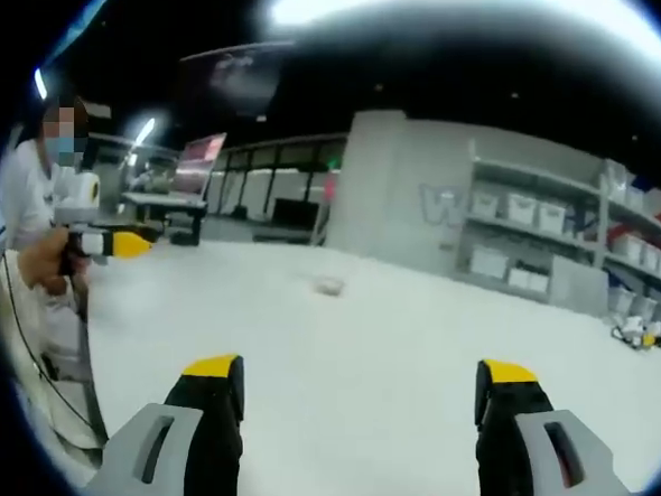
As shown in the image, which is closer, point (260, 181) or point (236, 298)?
point (236, 298)

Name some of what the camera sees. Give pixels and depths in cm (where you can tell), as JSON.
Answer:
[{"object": "bag", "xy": [328, 287], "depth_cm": 48.0}, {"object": "person", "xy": [30, 221]}]

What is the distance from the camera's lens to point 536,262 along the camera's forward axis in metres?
2.09

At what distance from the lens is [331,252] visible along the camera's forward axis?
123.2 centimetres

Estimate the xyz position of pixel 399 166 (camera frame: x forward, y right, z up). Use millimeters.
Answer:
(2994, 919, 1117)

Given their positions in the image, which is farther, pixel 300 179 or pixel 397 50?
pixel 300 179

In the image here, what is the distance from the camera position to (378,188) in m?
3.00

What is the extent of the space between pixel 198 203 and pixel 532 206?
98.21 inches

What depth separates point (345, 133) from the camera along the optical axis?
3.71m

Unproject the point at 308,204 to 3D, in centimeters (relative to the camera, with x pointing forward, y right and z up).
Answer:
(344.9, -32.5, 64.1)

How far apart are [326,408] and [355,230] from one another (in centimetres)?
301.8

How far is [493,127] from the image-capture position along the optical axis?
2348mm

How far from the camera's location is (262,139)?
4.51 meters

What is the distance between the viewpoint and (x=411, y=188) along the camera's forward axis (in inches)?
114.81

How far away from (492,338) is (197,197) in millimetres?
883

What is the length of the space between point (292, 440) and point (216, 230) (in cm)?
271.3

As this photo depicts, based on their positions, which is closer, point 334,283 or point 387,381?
point 387,381

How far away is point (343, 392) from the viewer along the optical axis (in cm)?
18.0
